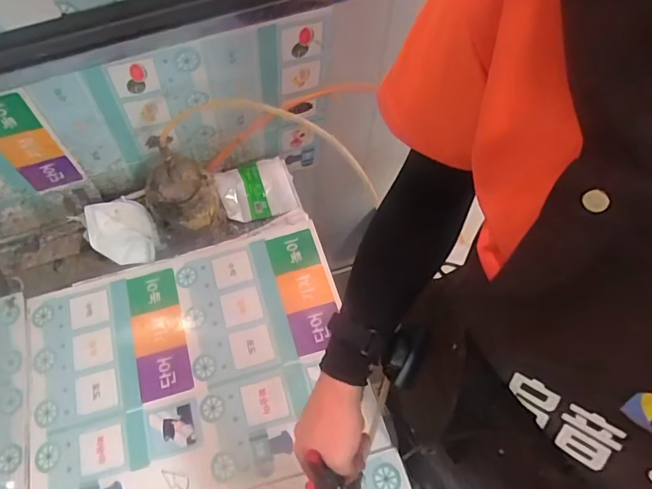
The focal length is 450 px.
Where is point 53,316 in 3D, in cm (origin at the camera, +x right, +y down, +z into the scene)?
(-47.7, 12.6, 74.4)

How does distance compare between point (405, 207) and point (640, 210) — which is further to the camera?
point (405, 207)

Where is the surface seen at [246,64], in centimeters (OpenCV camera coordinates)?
(-12.8, -28.5, 69.8)

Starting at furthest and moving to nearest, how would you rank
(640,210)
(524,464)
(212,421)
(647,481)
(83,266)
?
(83,266) → (212,421) → (524,464) → (647,481) → (640,210)

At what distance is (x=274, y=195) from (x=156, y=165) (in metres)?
0.229

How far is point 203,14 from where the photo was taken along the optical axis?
601 mm

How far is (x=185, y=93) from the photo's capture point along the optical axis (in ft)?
2.315

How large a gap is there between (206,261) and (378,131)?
0.461 m

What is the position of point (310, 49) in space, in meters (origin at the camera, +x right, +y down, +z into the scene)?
(-0.029, -0.315, 0.725)

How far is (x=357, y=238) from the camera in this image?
53.08 inches

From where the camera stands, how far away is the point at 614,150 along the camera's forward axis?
253mm

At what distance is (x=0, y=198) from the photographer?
0.743 m

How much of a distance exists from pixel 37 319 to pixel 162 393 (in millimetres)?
259

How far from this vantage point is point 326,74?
0.765m

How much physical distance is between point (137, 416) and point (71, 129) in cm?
46.6

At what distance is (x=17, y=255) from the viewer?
79.2cm

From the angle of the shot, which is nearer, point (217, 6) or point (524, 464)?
point (524, 464)

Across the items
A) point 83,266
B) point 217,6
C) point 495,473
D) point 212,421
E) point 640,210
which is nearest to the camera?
point 640,210

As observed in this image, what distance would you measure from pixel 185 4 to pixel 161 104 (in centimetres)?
17.5

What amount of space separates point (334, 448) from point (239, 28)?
0.565m

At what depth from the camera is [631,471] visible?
34.2cm

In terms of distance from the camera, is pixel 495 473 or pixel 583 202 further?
pixel 495 473

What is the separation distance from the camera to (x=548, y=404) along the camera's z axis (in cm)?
36.6
